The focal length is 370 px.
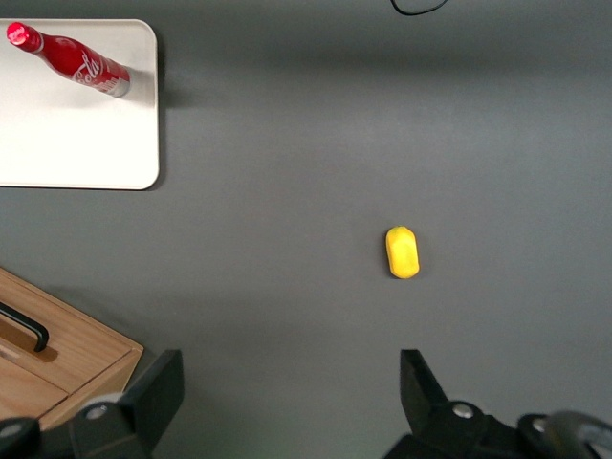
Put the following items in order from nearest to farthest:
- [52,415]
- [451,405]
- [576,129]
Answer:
[451,405]
[52,415]
[576,129]

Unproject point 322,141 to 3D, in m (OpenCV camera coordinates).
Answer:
(0.019, -0.142, 0.590)

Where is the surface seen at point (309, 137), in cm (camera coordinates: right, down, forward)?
(-0.2, -14.9, 59.0)

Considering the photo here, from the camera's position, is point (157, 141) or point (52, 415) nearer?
point (52, 415)

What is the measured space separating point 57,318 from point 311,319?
41.5 centimetres

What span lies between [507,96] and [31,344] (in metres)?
0.796

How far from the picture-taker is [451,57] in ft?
1.857

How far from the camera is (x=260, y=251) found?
61.5 cm

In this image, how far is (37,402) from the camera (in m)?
0.443

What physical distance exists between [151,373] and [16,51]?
72.7 cm

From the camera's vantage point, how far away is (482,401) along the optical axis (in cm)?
62.5

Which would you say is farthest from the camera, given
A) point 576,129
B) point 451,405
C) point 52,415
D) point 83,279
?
point 83,279

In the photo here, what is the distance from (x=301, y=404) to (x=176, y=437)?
0.784 feet

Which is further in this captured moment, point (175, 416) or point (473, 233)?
point (175, 416)

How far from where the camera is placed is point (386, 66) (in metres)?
0.572

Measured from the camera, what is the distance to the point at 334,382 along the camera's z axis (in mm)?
634

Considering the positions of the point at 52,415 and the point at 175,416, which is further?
the point at 175,416

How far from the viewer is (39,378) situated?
0.475 m

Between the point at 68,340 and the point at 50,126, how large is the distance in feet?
1.156

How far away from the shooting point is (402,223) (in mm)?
598

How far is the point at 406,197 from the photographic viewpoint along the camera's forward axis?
1.946 feet

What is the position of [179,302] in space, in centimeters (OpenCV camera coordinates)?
(-22.6, 12.5, 63.3)

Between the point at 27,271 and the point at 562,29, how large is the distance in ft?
3.155
